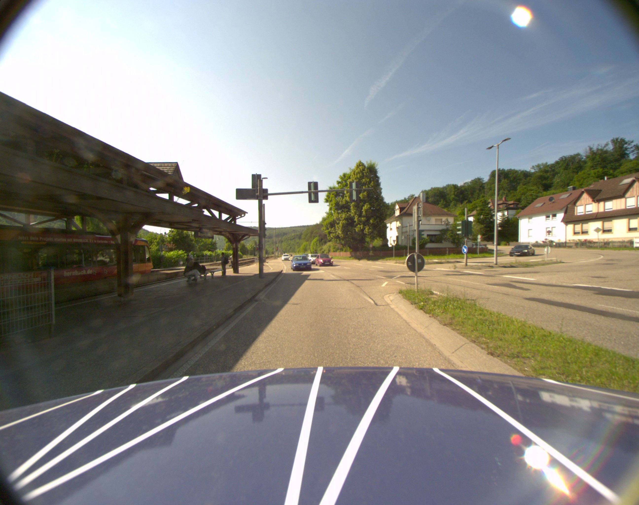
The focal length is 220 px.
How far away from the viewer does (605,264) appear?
50.3 ft

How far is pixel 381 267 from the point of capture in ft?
68.9

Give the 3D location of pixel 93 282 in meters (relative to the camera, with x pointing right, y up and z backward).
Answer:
(-14.20, -1.75, -14.02)

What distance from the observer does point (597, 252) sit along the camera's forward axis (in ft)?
82.6

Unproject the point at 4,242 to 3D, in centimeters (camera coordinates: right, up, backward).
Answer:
(-1473, 58, -1044)

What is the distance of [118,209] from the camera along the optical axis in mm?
6292

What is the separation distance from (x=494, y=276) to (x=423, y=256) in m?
21.1

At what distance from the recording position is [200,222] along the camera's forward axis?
9.33 metres

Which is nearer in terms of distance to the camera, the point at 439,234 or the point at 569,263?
the point at 569,263

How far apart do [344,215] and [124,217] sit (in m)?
31.8

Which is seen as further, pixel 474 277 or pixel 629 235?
pixel 629 235

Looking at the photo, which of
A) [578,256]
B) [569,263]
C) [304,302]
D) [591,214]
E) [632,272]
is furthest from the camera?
[591,214]

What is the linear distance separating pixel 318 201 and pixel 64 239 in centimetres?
1492

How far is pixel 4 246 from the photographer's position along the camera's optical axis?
10.5m

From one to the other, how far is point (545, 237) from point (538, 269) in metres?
40.4

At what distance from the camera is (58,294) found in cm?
1066

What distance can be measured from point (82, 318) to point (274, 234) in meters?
59.6

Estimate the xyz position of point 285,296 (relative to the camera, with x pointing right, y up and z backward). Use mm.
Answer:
(-1355, -1620, -8715)

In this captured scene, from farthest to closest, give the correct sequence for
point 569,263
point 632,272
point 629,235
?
point 629,235 → point 569,263 → point 632,272

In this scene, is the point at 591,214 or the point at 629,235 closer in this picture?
the point at 629,235

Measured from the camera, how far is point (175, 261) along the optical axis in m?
33.5

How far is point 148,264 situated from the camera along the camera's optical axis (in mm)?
19544

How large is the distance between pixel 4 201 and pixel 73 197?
2.24 metres
